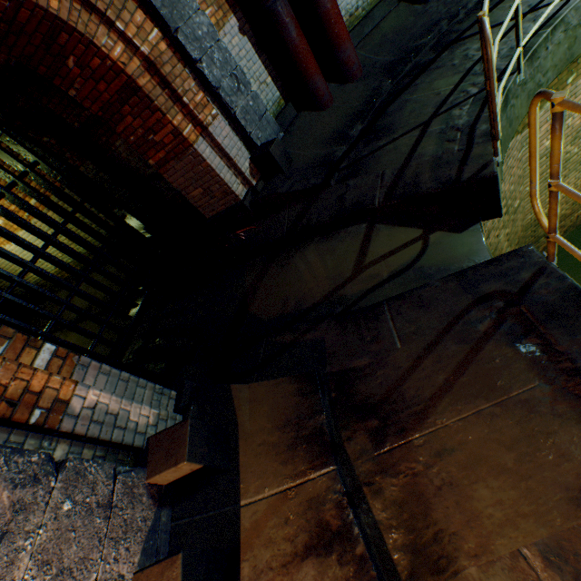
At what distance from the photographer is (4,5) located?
285 cm

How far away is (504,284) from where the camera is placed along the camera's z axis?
7.40 feet

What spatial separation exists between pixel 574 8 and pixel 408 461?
5569 millimetres

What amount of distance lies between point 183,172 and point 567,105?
4577mm

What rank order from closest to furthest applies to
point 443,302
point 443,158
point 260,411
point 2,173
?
point 443,302 < point 260,411 < point 443,158 < point 2,173

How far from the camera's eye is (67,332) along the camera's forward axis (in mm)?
8258

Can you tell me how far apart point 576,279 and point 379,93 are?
27.1 ft

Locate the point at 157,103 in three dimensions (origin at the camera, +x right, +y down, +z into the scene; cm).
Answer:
(-177, -248, 386)

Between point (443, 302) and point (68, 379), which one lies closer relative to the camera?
point (68, 379)

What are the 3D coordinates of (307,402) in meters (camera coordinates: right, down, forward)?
(0.14, 0.96, 2.48)

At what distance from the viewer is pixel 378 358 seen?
2465 millimetres

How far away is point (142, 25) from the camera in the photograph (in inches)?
139

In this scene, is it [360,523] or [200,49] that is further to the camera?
[200,49]

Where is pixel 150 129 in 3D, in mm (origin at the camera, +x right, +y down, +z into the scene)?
(-1997, -2295, 4137)

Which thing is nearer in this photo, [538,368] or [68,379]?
[538,368]

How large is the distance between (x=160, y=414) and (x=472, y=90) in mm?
5217

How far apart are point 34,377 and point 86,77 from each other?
3.71m

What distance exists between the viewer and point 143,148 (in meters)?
4.38

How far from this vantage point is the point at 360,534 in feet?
5.89

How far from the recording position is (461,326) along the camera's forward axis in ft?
7.32

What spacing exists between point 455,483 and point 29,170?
713 centimetres

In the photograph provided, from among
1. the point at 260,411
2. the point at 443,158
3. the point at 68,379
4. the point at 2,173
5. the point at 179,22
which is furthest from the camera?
the point at 2,173

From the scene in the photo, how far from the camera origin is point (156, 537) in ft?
6.68
